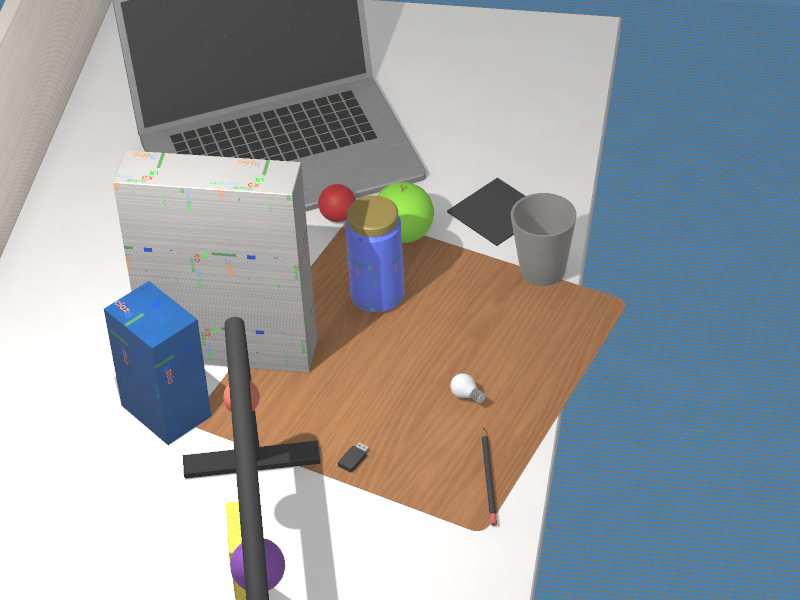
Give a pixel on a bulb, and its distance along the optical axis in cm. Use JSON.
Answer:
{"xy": [466, 388], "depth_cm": 260.0}

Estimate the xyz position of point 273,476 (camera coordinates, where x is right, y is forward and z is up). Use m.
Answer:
(-0.148, 2.542, -0.206)

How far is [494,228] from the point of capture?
2.83 meters

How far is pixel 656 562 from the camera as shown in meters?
3.24

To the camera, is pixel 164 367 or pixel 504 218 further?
pixel 504 218

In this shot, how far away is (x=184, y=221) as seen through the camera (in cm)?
251.2

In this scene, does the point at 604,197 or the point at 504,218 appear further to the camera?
the point at 604,197

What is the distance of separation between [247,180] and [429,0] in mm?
1862

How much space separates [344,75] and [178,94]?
0.780ft

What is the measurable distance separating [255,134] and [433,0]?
53.98 inches

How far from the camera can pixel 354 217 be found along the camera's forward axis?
2645 millimetres

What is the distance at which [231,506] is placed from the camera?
2328mm

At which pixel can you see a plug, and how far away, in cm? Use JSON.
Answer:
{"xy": [353, 457], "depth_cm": 254.8}

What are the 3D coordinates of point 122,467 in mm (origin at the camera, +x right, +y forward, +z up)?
(-327, 2561, -197)

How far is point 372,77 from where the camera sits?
3.06 meters

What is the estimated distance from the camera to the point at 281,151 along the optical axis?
2947 millimetres

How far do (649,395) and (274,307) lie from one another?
106.2 centimetres

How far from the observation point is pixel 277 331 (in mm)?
2617
